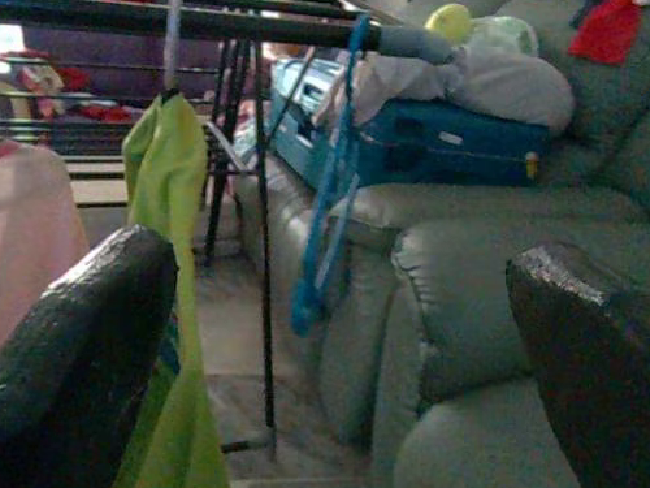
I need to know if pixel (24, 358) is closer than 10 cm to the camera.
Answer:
yes
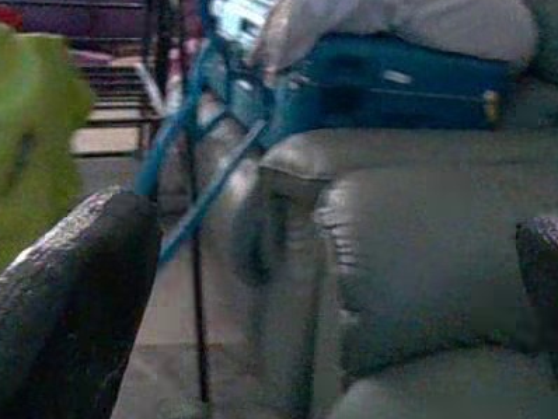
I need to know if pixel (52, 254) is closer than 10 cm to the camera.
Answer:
yes
